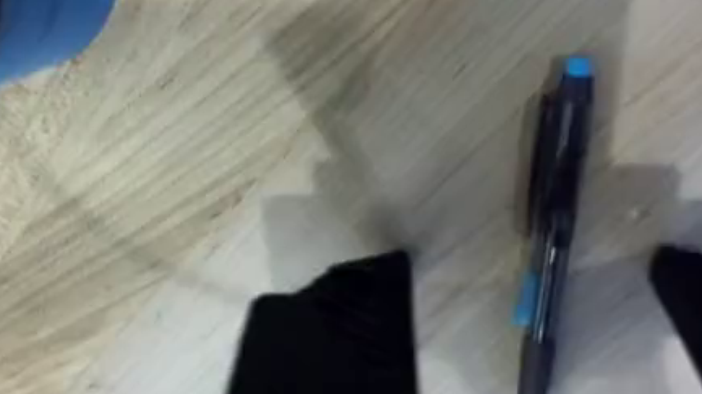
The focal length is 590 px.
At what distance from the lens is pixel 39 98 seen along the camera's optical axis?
0.19 metres

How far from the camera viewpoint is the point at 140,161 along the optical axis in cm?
19.7

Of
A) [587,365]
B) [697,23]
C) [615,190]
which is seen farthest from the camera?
[587,365]

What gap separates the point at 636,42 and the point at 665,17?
10mm

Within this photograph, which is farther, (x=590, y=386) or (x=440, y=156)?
(x=590, y=386)

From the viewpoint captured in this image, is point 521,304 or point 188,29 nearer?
point 188,29

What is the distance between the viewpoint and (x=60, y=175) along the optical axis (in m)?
0.20

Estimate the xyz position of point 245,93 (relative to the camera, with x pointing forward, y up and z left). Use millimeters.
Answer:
(187, 32, 32)

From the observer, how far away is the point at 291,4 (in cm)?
17.6

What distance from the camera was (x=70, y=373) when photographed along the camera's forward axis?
9.15 inches

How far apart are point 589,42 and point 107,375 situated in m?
0.21

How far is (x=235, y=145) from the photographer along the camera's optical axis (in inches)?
7.60

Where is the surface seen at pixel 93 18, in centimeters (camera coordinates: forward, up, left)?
(17.4, 5.0, 7.2)

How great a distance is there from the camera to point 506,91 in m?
0.18

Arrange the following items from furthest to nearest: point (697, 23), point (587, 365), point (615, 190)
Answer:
point (587, 365)
point (615, 190)
point (697, 23)

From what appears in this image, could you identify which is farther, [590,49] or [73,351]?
[73,351]

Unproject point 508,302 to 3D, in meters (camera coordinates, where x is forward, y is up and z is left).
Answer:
(0.209, -0.038, -0.057)

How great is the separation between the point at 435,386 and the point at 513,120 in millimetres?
108

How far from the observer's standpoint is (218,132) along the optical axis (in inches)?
7.55

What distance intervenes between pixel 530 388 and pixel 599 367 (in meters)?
0.03

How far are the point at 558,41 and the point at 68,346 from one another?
20.3 cm

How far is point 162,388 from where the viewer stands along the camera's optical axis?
23.3cm

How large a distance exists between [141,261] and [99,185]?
30mm
